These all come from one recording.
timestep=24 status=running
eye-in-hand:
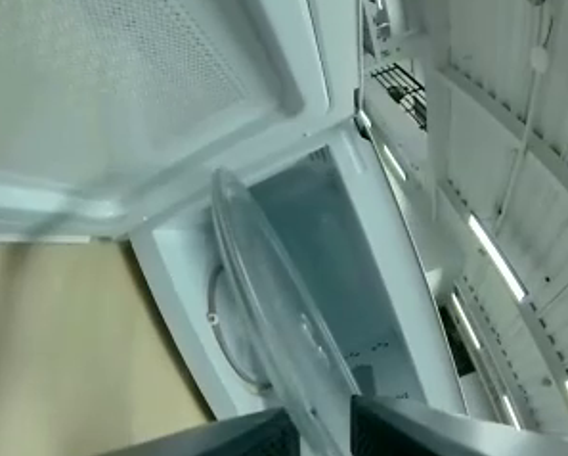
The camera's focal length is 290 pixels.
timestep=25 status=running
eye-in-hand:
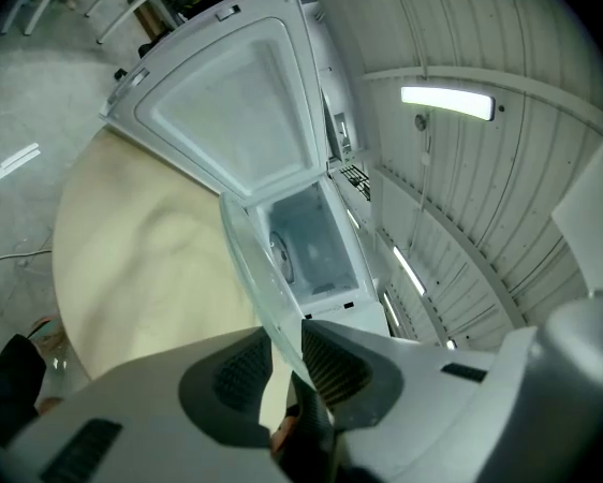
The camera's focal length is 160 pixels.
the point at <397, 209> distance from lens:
12 ft
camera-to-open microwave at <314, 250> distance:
2 ft
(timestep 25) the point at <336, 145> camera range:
9 ft
